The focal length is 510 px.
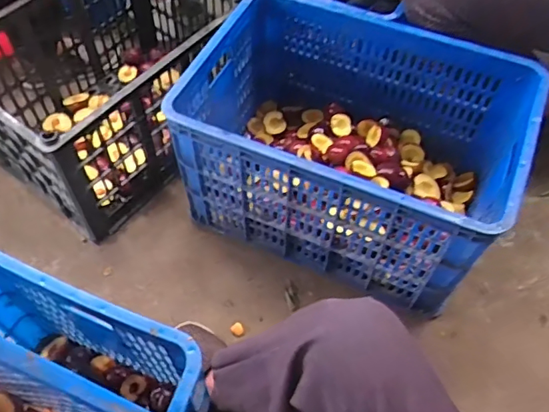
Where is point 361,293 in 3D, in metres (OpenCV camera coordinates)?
(0.168, 0.171, 0.983)

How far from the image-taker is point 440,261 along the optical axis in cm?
78.3

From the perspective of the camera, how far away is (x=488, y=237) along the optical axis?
69.7 cm

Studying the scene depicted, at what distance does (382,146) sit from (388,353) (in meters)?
0.636

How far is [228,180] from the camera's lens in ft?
2.851

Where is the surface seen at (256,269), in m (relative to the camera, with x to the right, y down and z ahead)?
(-0.036, 0.124, 0.991)

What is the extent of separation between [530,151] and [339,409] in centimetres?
51.0

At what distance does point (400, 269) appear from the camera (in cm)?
86.4

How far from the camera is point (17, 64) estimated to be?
104.0 centimetres

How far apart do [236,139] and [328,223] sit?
21.0 centimetres

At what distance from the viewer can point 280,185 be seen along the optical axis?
822 millimetres

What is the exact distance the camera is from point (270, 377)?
0.602 metres

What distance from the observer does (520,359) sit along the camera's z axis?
901 mm

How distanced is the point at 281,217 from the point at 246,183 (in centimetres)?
9.0

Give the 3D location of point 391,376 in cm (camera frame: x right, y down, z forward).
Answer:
(9.9, 14.5, 43.0)

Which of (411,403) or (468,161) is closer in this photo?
(411,403)

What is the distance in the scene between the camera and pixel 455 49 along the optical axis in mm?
892

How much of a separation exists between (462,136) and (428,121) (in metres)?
0.073

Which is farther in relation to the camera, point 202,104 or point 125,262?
point 125,262

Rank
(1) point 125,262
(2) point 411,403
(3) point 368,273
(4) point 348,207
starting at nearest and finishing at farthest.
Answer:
(2) point 411,403, (4) point 348,207, (3) point 368,273, (1) point 125,262

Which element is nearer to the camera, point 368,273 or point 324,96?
point 368,273

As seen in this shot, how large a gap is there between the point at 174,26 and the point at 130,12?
0.106 meters

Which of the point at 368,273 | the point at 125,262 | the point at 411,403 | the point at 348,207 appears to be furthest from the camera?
the point at 125,262
